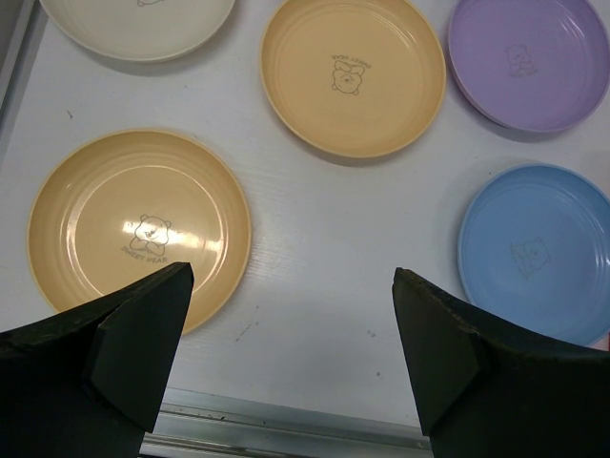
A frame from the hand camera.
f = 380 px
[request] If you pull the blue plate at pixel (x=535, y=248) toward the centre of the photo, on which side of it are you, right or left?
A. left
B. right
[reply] A.
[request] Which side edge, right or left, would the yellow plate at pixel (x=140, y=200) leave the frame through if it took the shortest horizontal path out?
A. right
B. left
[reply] B.
